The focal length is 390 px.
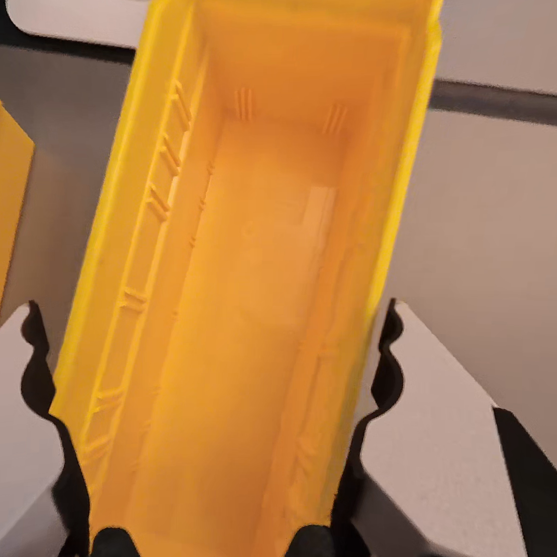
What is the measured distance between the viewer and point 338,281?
0.187m

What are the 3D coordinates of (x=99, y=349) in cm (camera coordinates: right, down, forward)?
(-7.5, 3.0, 14.8)

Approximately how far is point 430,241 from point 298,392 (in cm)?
16.1

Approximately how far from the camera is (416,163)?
1.038 ft

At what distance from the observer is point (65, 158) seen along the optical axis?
11.96 inches

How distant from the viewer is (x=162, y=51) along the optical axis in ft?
0.534

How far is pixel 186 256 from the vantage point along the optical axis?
0.230 metres

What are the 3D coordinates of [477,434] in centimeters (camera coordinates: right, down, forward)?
(3.8, 3.2, 8.1)

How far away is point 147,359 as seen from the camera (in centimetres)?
19.8

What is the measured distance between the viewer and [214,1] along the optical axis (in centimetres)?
18.6

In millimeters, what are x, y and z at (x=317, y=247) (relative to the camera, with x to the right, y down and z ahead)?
(19, -16, 242)

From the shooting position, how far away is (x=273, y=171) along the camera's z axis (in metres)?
0.249

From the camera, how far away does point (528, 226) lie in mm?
311

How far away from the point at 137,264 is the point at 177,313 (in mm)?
67
